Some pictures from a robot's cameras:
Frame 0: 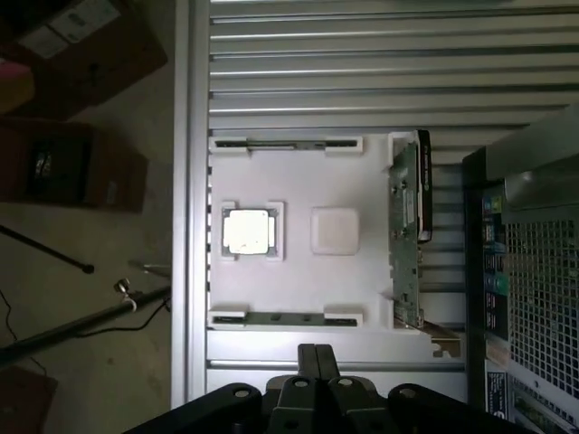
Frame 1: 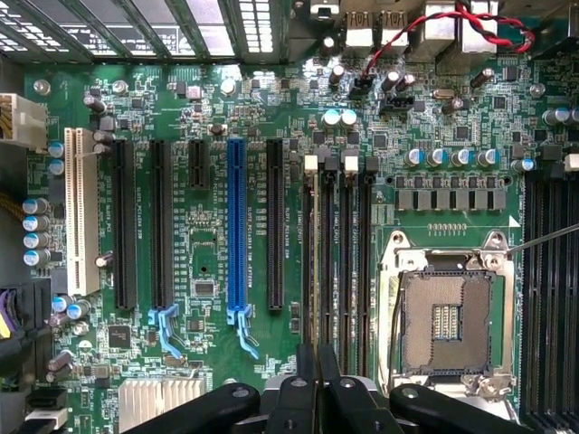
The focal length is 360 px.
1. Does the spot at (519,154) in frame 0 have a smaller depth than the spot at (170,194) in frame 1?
Nope.
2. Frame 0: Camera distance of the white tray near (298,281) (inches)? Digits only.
13.9
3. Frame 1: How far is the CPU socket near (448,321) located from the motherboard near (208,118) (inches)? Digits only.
6.9
